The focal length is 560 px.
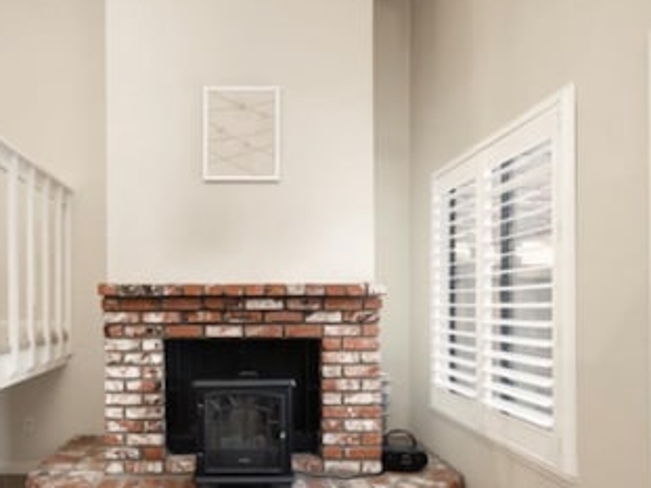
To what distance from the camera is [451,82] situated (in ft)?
11.3

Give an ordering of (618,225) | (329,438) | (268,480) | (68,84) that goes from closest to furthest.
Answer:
(618,225)
(268,480)
(329,438)
(68,84)

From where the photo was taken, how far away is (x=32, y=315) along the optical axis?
2817mm

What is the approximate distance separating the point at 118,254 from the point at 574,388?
2.22 m

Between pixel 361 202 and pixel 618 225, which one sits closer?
pixel 618 225

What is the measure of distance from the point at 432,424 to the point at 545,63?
2.12m

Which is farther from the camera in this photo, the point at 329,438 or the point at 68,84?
the point at 68,84

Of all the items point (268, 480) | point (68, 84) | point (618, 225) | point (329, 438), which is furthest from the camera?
point (68, 84)

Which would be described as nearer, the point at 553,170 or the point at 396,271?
the point at 553,170

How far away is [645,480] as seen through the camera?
1856 millimetres

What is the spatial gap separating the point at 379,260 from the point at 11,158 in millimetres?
2446

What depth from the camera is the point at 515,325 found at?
2576 mm

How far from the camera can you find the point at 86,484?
253cm

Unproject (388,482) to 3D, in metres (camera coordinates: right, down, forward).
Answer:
(0.30, 1.23, 2.88)

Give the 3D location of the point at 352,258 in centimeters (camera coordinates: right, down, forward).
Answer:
(12, 9, 323)

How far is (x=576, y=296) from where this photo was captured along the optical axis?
2.22 meters

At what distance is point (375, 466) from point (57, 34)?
335 cm

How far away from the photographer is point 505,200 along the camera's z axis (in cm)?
282

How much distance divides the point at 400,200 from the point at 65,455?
9.01ft

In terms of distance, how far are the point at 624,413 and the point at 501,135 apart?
1332 mm

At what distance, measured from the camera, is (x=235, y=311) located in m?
2.97

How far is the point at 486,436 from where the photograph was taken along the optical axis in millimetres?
2807

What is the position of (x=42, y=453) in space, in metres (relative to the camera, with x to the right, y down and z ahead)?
(-1.87, 1.39, 3.35)
